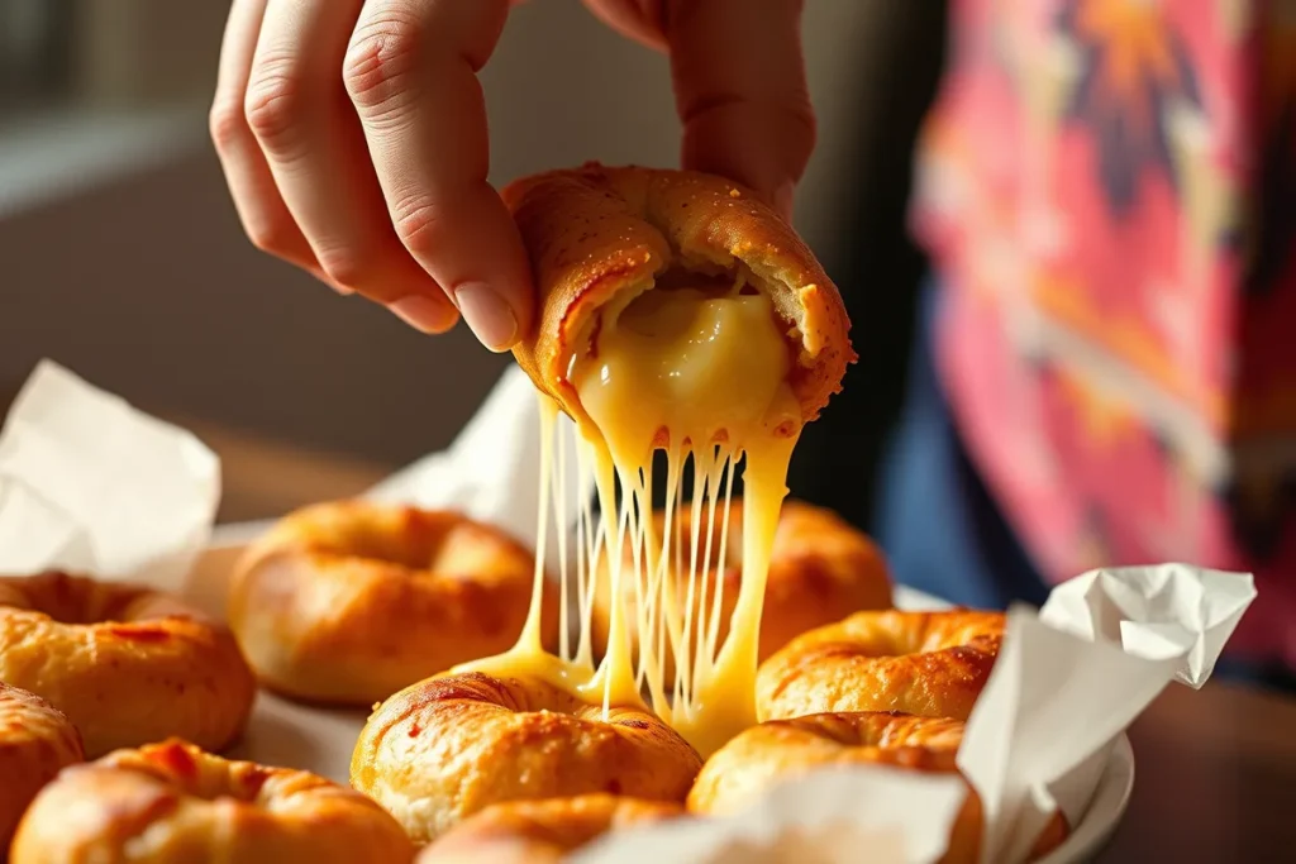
**How wide must the gripper open to fit around the stuffed bread roll seen at (x=668, y=253)?**
0.054 m

